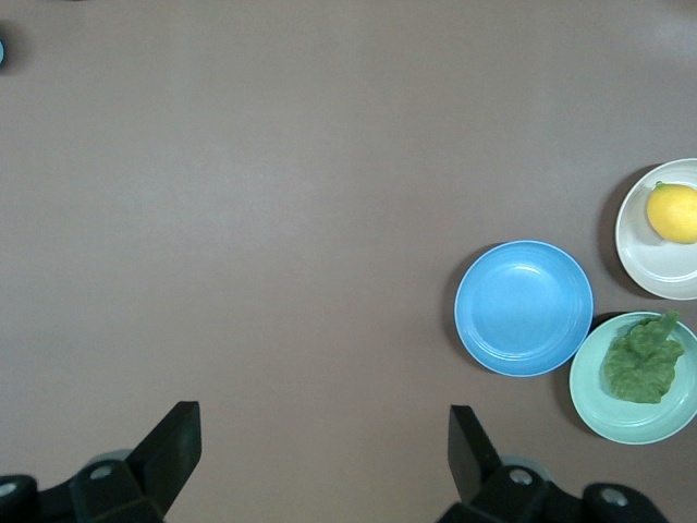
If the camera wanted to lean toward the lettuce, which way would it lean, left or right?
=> right
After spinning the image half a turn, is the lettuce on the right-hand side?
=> no
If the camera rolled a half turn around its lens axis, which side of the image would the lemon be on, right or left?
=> left
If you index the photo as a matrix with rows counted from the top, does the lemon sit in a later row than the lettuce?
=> no
